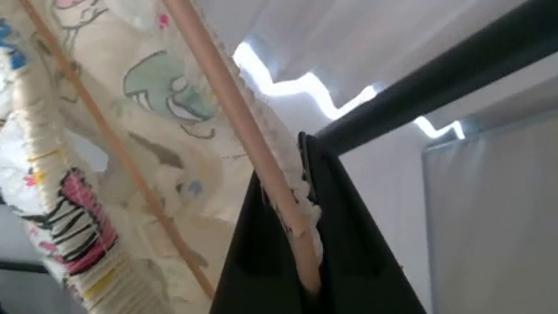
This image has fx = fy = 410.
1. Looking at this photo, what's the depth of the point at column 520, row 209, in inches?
46.5 inches
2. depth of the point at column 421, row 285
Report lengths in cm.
144.9 centimeters
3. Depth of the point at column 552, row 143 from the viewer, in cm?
112.4 centimeters
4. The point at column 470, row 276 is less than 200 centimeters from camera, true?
yes
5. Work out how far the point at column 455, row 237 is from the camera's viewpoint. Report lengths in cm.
136.0 centimeters
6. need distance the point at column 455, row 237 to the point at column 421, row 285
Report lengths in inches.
8.7 inches
